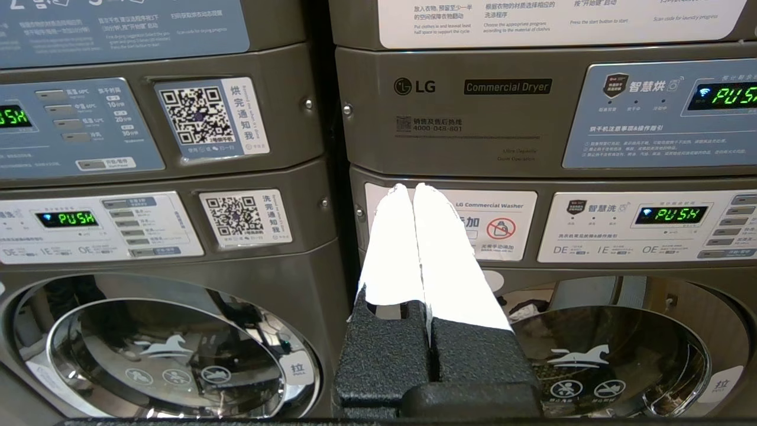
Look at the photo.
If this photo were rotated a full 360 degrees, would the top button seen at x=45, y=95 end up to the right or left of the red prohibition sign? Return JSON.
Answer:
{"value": "left"}
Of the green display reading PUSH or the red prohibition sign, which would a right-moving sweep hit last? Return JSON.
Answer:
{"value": "the red prohibition sign"}
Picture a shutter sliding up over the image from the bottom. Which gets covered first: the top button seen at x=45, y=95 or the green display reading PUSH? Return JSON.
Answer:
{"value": "the green display reading PUSH"}
